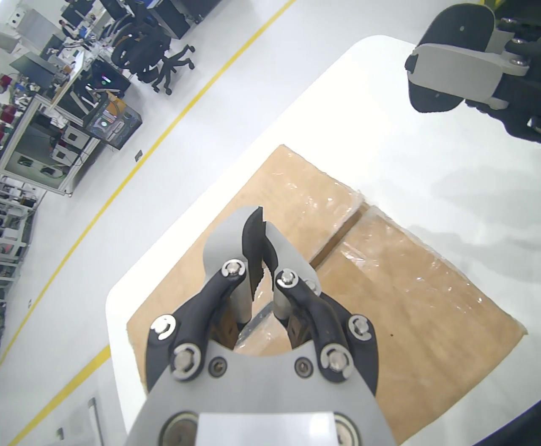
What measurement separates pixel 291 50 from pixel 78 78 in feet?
8.658

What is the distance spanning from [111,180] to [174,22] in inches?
92.81

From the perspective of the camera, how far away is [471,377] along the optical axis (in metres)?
0.112

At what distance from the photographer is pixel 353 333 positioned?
0.071m

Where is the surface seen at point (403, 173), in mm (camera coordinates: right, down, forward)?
(217, -81, 306)

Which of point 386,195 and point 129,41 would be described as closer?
point 386,195

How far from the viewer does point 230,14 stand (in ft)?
7.338

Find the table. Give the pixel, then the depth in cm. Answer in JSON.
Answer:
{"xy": [401, 168], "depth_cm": 30.9}

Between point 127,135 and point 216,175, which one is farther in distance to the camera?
point 127,135

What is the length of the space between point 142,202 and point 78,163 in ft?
5.617

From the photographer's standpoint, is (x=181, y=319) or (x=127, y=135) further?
(x=127, y=135)

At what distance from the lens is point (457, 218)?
0.256 meters

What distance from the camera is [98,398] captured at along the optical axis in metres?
1.310

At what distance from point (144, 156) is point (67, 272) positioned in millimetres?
1573

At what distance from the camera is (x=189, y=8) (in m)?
2.430

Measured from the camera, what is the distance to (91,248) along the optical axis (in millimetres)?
2012

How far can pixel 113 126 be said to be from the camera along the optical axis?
7.342 ft

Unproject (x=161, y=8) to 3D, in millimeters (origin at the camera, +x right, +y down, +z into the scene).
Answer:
(-1343, -2859, 2409)
